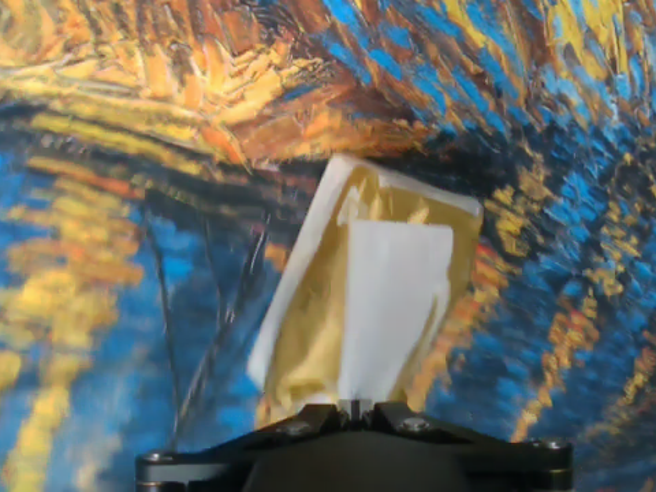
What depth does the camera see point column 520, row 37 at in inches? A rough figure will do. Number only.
15
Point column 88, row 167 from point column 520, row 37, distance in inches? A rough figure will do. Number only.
11
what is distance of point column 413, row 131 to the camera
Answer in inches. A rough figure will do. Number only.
15
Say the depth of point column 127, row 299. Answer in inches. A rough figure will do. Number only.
14
